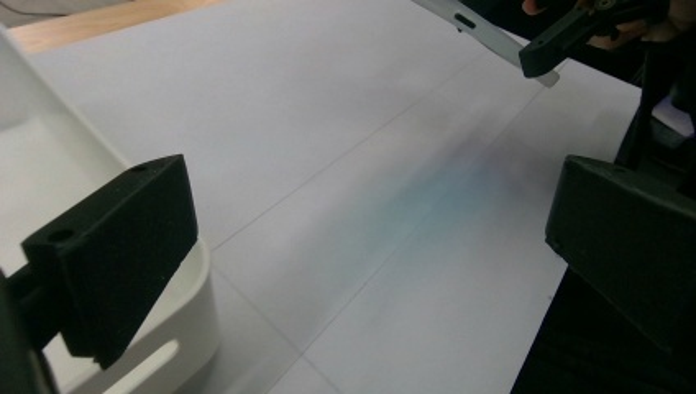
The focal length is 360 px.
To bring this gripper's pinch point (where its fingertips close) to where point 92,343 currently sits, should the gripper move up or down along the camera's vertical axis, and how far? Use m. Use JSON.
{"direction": "down", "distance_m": 0.029}

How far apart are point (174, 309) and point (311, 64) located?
34.5 centimetres

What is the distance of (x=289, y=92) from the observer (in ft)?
1.216

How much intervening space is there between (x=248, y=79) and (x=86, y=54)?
0.541 ft

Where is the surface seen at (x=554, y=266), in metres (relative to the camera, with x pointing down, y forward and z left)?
(0.055, 0.280, -0.163)

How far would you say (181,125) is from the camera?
31.7 centimetres

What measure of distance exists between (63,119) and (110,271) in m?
0.253

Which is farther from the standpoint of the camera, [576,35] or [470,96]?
[470,96]

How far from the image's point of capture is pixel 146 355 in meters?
0.131

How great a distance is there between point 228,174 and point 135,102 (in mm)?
127

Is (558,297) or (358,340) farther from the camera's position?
(558,297)

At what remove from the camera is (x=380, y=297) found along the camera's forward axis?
0.242m

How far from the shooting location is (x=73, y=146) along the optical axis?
0.893 feet

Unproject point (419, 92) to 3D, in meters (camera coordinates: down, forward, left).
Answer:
(-0.119, 0.407, -0.081)

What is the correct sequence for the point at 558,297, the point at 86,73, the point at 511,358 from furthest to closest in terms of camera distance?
the point at 86,73
the point at 558,297
the point at 511,358

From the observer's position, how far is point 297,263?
250 millimetres

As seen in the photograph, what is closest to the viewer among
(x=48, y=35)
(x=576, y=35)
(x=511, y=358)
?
(x=576, y=35)

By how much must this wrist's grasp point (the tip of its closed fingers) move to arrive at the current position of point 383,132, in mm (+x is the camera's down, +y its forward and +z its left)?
(-60, 246, -30)

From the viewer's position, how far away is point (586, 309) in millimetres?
260

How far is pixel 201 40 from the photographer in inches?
16.09

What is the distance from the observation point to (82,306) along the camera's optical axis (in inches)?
2.22

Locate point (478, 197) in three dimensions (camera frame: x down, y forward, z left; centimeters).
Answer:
(0.0, 31.5, -11.5)

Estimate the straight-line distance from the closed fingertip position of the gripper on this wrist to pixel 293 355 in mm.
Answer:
148

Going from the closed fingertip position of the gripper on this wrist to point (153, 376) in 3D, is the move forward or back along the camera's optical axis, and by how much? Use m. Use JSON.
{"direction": "forward", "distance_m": 0.043}

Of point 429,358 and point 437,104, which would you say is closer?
point 429,358

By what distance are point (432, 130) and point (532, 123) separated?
0.129 m

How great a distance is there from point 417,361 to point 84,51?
427 mm
